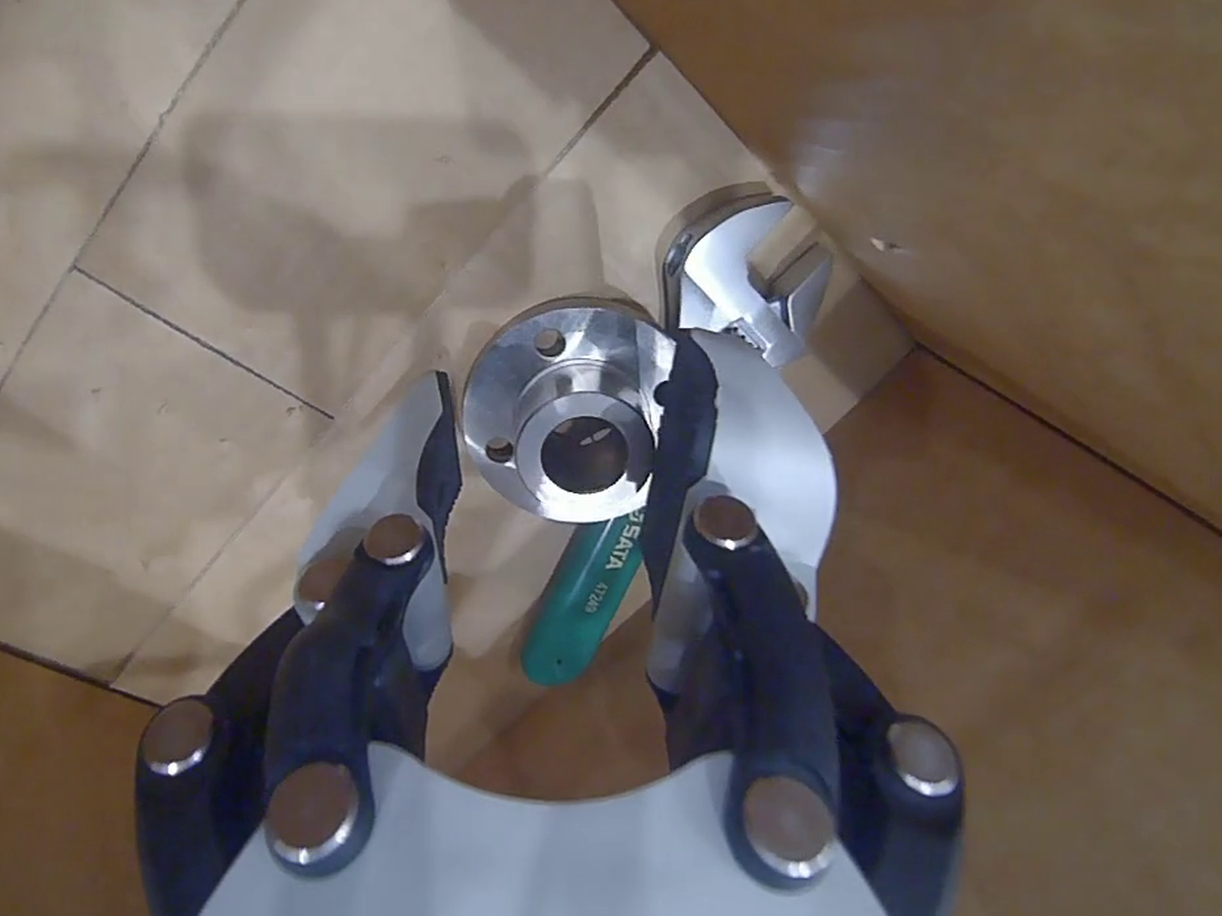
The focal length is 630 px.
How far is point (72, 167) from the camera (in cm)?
11.9
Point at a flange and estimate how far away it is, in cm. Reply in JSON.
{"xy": [517, 375], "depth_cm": 14.0}
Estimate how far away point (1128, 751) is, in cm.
9.5
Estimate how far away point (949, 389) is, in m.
0.15
